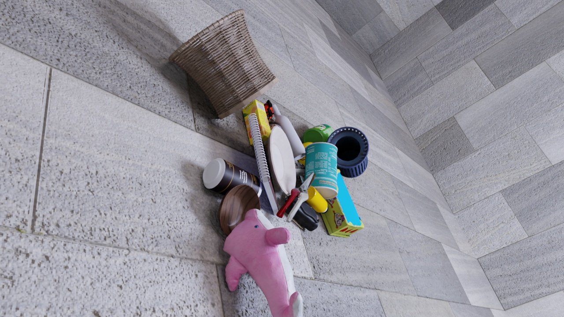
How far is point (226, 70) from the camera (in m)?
1.166
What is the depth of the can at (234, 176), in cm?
90.8
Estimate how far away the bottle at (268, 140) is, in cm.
120.2
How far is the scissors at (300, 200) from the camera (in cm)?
106.3
